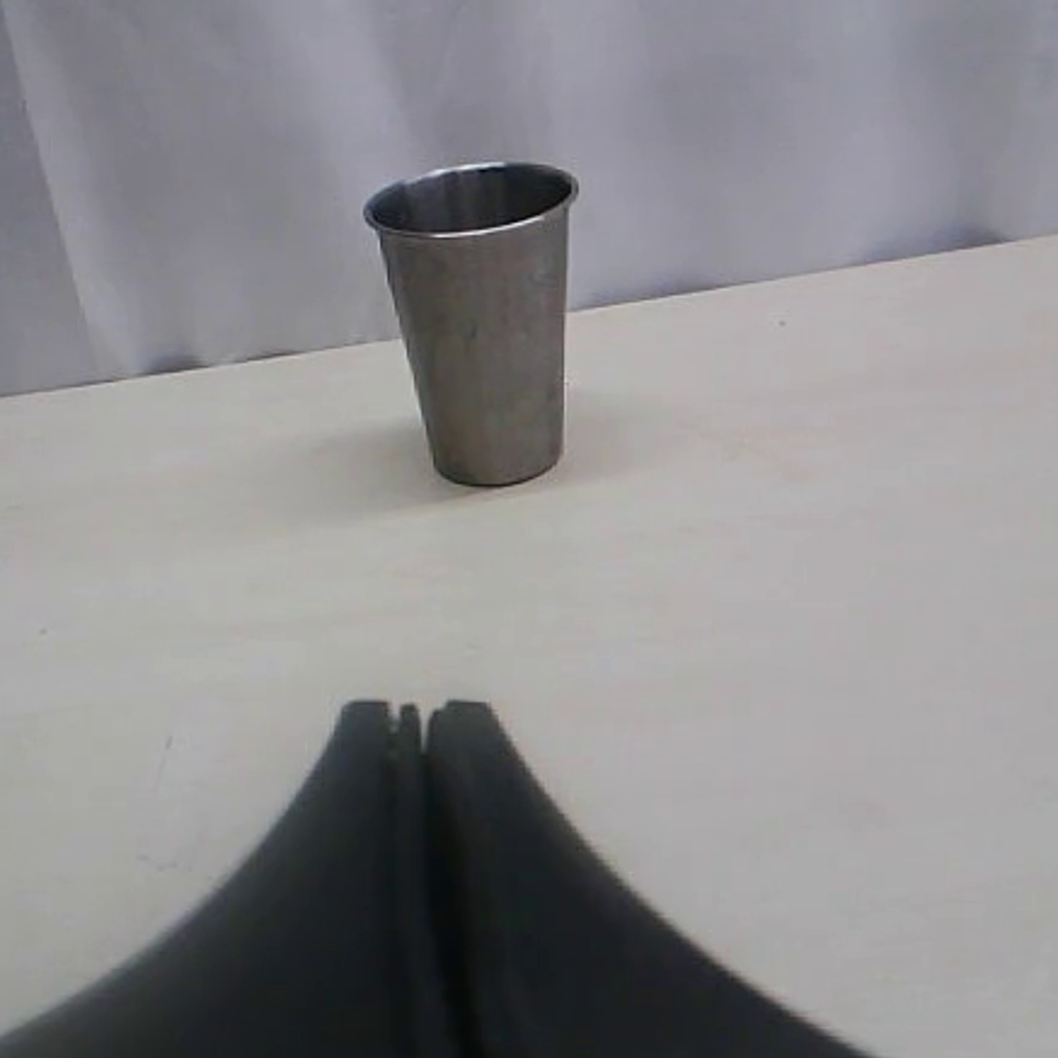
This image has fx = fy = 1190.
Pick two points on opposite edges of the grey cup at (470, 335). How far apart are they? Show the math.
Real span ≈ 14.0 cm
Opposite edges: (470, 165), (470, 483)
Span in the image = 483 - 165 = 318 px
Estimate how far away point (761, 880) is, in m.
0.332
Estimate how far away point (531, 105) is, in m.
0.617
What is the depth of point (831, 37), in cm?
61.5
